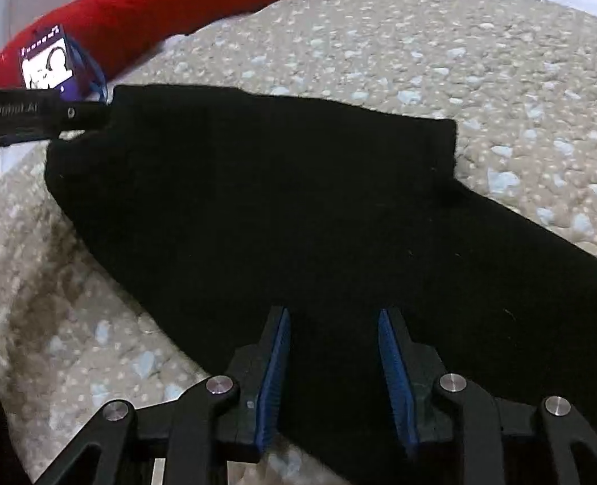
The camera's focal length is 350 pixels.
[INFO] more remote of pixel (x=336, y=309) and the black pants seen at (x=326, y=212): black pants seen at (x=326, y=212)
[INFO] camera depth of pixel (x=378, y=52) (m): 0.282
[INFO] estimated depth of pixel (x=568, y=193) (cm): 14.6
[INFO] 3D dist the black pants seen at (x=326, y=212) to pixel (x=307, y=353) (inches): 2.5
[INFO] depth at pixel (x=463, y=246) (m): 0.135
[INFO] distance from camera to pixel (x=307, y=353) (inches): 5.0
